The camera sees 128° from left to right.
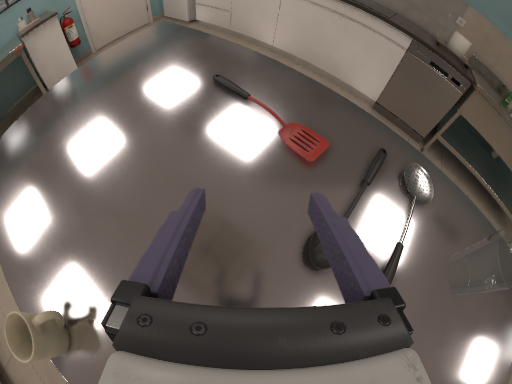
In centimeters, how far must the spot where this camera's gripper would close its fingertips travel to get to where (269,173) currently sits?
25.2

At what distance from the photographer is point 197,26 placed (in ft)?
7.85

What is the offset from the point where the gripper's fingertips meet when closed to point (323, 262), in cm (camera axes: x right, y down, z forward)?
(10.6, 10.6, 17.4)

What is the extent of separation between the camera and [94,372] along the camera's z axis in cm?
22.1

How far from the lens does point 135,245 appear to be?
1.084ft

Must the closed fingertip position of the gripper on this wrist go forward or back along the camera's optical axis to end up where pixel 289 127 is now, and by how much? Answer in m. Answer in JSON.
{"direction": "forward", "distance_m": 0.300}

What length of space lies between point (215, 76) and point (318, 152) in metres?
0.31

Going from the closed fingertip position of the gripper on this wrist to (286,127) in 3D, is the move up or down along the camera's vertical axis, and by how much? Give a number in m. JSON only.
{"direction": "up", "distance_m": 0.141}

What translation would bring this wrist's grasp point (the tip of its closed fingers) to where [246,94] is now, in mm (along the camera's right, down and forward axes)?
(-23, -226, 314)

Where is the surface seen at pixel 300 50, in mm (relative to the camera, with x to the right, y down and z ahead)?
(440, -1400, 1933)

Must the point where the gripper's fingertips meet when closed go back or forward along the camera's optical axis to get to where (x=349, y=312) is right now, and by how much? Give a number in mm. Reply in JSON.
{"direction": "back", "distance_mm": 112}

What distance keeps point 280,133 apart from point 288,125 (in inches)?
1.26

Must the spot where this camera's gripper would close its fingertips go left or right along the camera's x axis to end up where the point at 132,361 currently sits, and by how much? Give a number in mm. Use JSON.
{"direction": "left", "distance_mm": 30}

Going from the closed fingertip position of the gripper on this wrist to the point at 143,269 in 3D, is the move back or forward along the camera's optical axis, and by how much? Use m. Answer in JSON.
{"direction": "back", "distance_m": 0.087}

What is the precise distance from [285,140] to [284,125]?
39mm

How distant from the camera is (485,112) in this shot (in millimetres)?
1065

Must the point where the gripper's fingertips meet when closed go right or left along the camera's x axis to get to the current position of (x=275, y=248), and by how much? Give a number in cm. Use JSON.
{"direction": "right", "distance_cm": 3.0}

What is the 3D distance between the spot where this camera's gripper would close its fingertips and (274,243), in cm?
20.7

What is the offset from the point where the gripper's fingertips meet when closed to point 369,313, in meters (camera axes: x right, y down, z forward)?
(0.032, 0.029, -0.113)

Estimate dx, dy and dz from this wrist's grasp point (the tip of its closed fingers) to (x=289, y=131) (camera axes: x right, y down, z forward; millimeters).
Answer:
(69, -133, 294)
